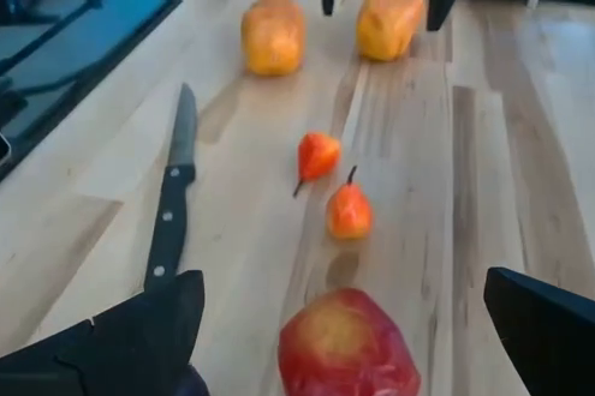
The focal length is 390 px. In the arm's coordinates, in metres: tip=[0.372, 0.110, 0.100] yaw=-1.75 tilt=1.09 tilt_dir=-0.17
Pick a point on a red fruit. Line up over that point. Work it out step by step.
Red fruit: at (346, 365)
Spot straight below the gripper: (344, 354)
Error right in the image ≈ 0.001 m
Error up in the image ≈ -0.004 m
Image right, in the arm's axes = (cos(yaw), sin(yaw)) = (cos(-1.75), sin(-1.75)) = (-0.178, -0.984)
Image up, in the arm's axes = (-sin(yaw), cos(yaw)) = (0.984, -0.178)
Move = error right * image right + error up * image up = 0.001 * (-0.178, -0.984) + (-0.004) * (0.984, -0.178) = (-0.004, 0.000) m
New position = tip + move = (0.372, 0.110) + (-0.004, 0.000) = (0.368, 0.110) m
Distance to move = sqrt((-0.004)^2 + 0.000^2) = 0.004 m
Already lined up (within 0.02 m)? 0.004 < 0.02, so yes
